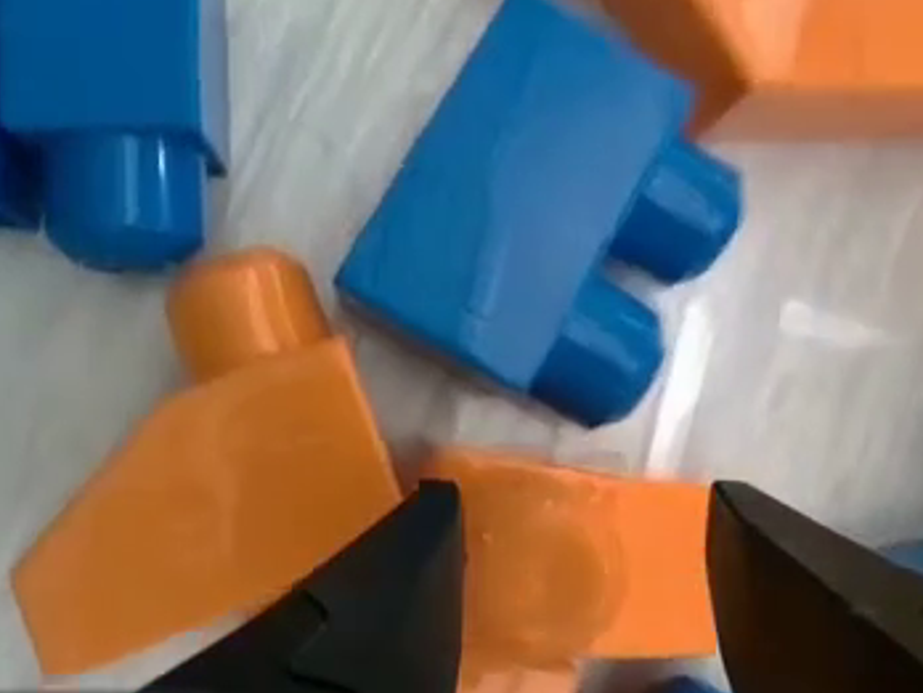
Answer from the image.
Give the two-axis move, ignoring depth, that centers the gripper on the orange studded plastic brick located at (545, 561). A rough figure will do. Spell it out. Four millimetres left, twelve millimetres down.
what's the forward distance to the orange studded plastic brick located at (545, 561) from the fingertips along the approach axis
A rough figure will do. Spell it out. Thirteen millimetres.
